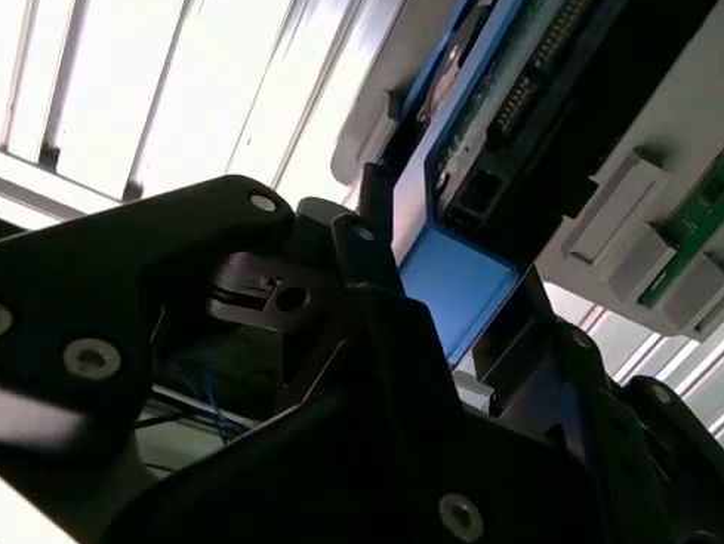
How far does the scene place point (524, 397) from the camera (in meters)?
0.115

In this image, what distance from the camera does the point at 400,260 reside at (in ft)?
0.404

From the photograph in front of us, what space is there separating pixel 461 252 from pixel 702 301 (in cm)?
20.9

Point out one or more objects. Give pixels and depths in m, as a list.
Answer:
- disk (514, 85): 0.105 m

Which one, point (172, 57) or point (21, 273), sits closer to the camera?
point (21, 273)

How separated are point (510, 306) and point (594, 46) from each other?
5.8 cm

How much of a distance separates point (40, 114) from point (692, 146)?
292mm

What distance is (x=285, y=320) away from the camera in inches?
4.30

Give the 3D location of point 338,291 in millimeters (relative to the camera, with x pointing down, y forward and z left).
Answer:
(3, 106, 4)

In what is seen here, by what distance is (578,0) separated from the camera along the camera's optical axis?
97 millimetres

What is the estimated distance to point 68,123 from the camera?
0.271m

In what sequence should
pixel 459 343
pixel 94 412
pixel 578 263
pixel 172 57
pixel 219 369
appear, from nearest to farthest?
pixel 94 412
pixel 459 343
pixel 172 57
pixel 578 263
pixel 219 369

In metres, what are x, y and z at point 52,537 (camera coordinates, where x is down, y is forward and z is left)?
(0.028, 0.063, 0.032)

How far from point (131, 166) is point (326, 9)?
4.61 inches

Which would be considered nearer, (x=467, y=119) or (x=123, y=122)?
(x=467, y=119)

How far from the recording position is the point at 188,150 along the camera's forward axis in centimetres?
27.4

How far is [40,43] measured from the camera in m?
0.254

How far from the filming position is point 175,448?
131.8 cm
